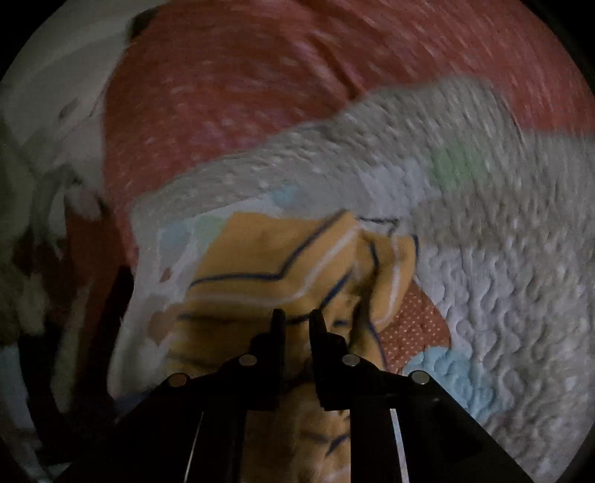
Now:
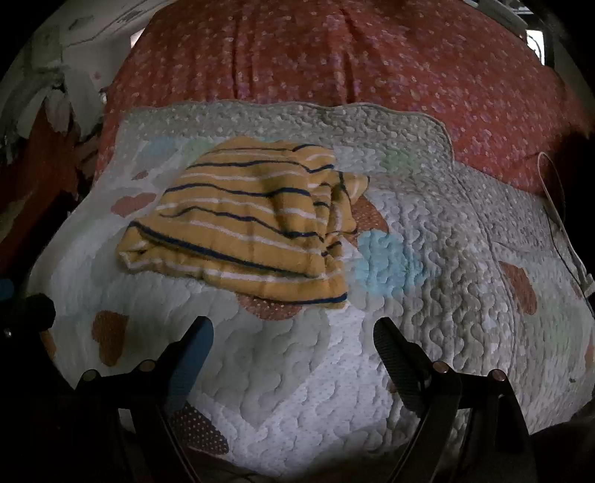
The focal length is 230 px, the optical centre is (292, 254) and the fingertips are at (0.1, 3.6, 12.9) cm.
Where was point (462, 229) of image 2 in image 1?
[558, 313]
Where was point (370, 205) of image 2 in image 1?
[424, 298]
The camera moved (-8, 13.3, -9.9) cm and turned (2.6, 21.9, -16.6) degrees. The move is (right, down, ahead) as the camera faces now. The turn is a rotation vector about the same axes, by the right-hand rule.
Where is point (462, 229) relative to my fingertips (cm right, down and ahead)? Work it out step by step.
In image 1: (558, 313)
Lens distortion: too large to triangulate
Estimated depth ≈ 24.1 cm
Right of the camera ≈ 22.4 cm
Down from the camera ≈ -3.3 cm
Offset = (right, down, depth) - fingertips = (22.4, -3.3, 24.1) - (0.1, 3.6, 12.9) = (22.3, -6.9, 11.2) cm
Would closing now pinch that exact spot? no
